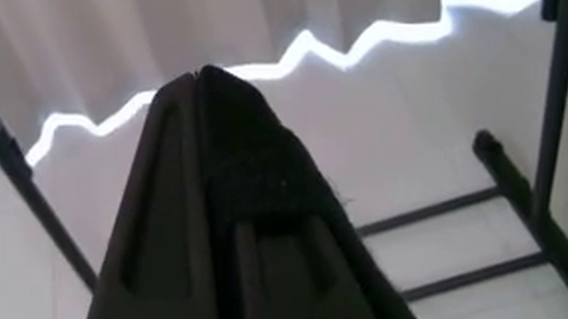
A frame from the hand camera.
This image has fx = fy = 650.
Looking through the camera, pixel (106, 36) is about 134 cm away.
Straight-line distance, pixel (551, 274) to pixel (551, 192): 13 cm.
The Euclidean distance from pixel (106, 36) to pixel (461, 140) measures 74 cm.
